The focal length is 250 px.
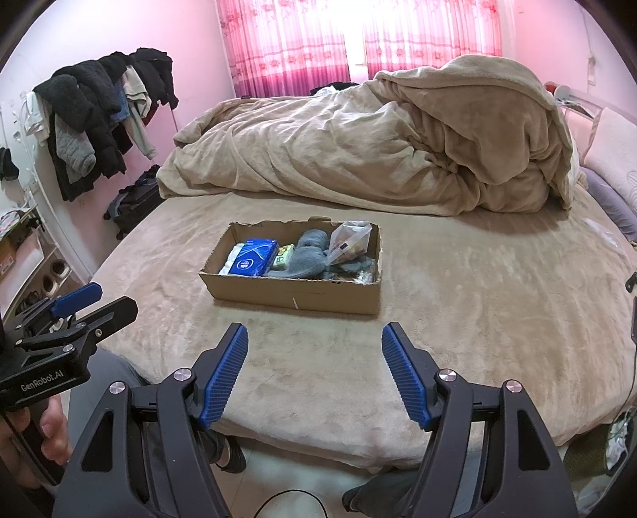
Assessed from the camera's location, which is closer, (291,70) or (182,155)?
(182,155)

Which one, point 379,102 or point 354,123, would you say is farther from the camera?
point 379,102

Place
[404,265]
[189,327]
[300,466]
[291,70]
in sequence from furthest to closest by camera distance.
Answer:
[291,70]
[300,466]
[404,265]
[189,327]

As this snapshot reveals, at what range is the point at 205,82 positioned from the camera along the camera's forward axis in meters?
1.905

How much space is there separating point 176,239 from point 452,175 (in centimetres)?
65.9

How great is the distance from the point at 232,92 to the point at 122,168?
207.5 cm

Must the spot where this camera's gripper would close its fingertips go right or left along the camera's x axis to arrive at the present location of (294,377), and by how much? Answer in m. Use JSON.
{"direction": "left", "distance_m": 0.025}

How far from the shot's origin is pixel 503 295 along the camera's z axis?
0.307 meters

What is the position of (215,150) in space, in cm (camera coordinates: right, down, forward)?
(-27.6, -31.0, 60.0)

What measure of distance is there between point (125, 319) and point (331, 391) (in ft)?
0.759

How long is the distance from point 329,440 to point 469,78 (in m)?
0.560

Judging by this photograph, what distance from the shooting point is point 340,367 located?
28.0 centimetres

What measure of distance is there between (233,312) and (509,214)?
649 mm

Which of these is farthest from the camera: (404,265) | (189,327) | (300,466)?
(300,466)

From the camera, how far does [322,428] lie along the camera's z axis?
23.7 cm

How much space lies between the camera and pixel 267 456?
1.832 ft

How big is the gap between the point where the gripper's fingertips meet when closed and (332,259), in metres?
0.190

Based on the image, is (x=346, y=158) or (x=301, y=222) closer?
(x=301, y=222)

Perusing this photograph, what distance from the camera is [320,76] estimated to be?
2.104 meters

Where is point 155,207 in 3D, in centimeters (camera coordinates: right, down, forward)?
(-105.0, -35.9, 134.5)

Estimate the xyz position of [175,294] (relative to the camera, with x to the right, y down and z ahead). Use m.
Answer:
(-0.253, 0.060, 0.395)

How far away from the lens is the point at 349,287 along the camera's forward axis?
11.17 inches

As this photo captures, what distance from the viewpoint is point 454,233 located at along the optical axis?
433 mm

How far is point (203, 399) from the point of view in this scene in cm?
6.5

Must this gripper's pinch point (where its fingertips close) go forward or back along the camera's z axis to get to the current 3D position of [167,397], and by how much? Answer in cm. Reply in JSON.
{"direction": "back", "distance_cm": 6.8}

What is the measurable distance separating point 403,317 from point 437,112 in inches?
15.25

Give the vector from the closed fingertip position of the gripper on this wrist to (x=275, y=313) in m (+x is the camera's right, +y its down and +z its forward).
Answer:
(-0.057, 0.037, 0.214)
